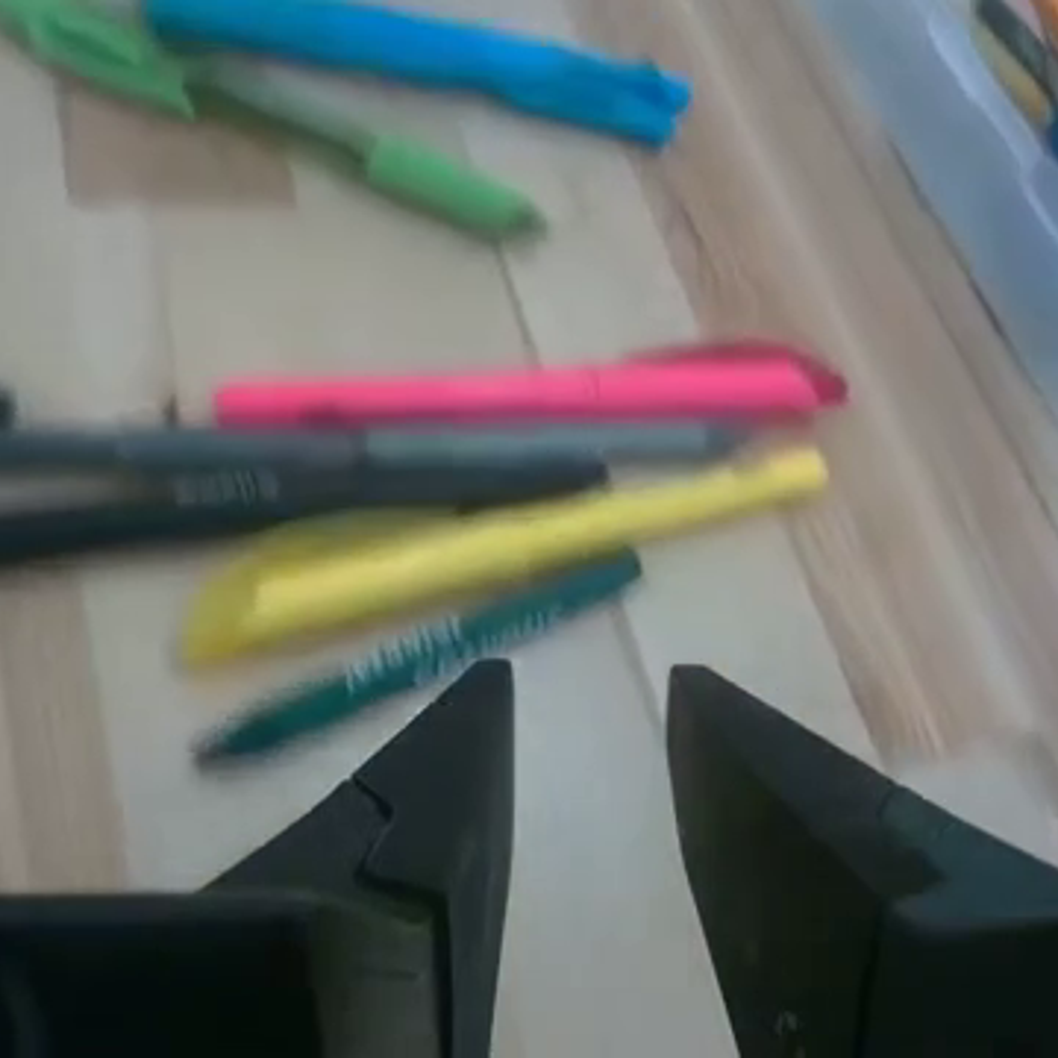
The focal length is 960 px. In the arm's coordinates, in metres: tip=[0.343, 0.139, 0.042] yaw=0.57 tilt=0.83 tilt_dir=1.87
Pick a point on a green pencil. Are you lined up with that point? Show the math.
Green pencil: pixel (418, 662)
Going straight down, the gripper lands at: (465, 792)
Error right in the picture ≈ -0.010 m
Error up in the picture ≈ 0.021 m
Picture right, in the arm's axes = (cos(yaw), sin(yaw)) = (cos(0.57), sin(0.57)) = (0.842, 0.540)
Picture up, in the arm's axes = (-sin(yaw), cos(yaw)) = (-0.540, 0.842)
Move = error right × picture right + error up × picture up = -0.010 × (0.842, 0.540) + 0.021 × (-0.540, 0.842) = (-0.020, 0.012) m
Target = tip + move = (0.343, 0.139) + (-0.020, 0.012) = (0.323, 0.151) m
Length of the move = √((-0.020)² + 0.012²) = 0.023 m
Lined up (within 0.02 m)? 0.023 ≥ 0.02, so no
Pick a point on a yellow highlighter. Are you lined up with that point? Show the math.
Yellow highlighter: pixel (312, 589)
Going straight down, the gripper lands at: (465, 792)
Error right in the picture ≈ -0.030 m
Error up in the picture ≈ 0.030 m
Picture right, in the arm's axes = (cos(yaw), sin(yaw)) = (cos(0.57), sin(0.57)) = (0.842, 0.540)
Picture up, in the arm's axes = (-sin(yaw), cos(yaw)) = (-0.540, 0.842)
Move = error right × picture right + error up × picture up = -0.030 × (0.842, 0.540) + 0.030 × (-0.540, 0.842) = (-0.041, 0.009) m
Target = tip + move = (0.343, 0.139) + (-0.041, 0.009) = (0.302, 0.148) m
Length of the move = √((-0.041)² + 0.009²) = 0.042 m
Lined up (within 0.02 m)? 0.042 ≥ 0.02, so no
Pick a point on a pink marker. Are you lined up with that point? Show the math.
Pink marker: pixel (718, 380)
Going straight down, the gripper lands at: (465, 792)
Error right in the picture ≈ 0.051 m
Error up in the picture ≈ 0.089 m
Picture right, in the arm's axes = (cos(yaw), sin(yaw)) = (cos(0.57), sin(0.57)) = (0.842, 0.540)
Picture up, in the arm's axes = (-sin(yaw), cos(yaw)) = (-0.540, 0.842)
Move = error right × picture right + error up × picture up = 0.051 × (0.842, 0.540) + 0.089 × (-0.540, 0.842) = (-0.005, 0.102) m
Target = tip + move = (0.343, 0.139) + (-0.005, 0.102) = (0.338, 0.241) m
Length of the move = √((-0.005)² + 0.102²) = 0.102 m
Lined up (within 0.02 m)? 0.102 ≥ 0.02, so no
